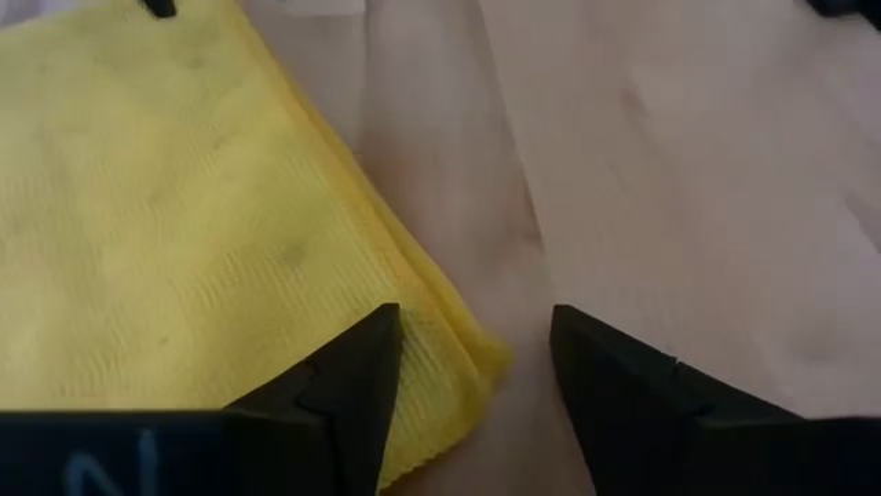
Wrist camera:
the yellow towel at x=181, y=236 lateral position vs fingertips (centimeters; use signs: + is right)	-8.1
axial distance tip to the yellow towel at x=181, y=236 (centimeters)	1.7
